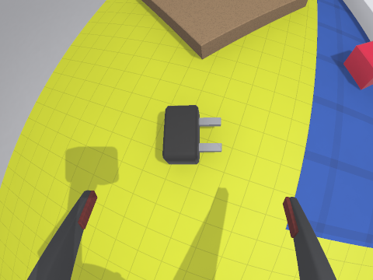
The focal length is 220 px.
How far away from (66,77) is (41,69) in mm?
1567

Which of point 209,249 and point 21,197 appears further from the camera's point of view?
point 21,197

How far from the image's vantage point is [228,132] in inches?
7.52

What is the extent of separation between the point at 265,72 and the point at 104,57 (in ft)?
0.589

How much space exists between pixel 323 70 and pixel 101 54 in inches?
9.93

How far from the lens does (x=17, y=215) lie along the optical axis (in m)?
0.193

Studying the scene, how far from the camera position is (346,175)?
0.536ft

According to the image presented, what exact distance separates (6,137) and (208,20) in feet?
5.586

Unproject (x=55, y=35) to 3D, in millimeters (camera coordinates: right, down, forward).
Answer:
(-1099, -862, 1500)

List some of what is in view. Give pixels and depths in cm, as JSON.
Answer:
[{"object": "plug", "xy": [185, 135], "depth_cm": 16.9}, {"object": "cube", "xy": [368, 64], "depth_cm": 16.0}]

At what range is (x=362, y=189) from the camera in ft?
0.514

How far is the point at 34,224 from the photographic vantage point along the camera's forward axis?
0.187 meters

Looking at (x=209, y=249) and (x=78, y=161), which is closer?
(x=209, y=249)

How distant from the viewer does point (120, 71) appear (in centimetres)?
22.7

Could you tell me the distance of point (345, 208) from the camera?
155 millimetres

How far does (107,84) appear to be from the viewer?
22.4cm

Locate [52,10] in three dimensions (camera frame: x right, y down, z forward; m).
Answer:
(-1.327, -1.253, 1.657)

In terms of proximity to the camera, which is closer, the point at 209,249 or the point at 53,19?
the point at 209,249
